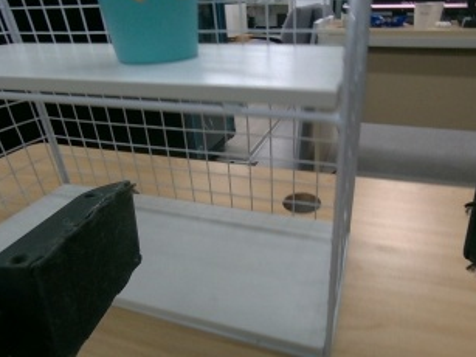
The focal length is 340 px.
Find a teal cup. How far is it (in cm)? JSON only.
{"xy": [148, 11], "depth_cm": 21.5}
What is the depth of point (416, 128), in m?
2.46
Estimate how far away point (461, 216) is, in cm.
39.8
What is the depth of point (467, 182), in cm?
176.8
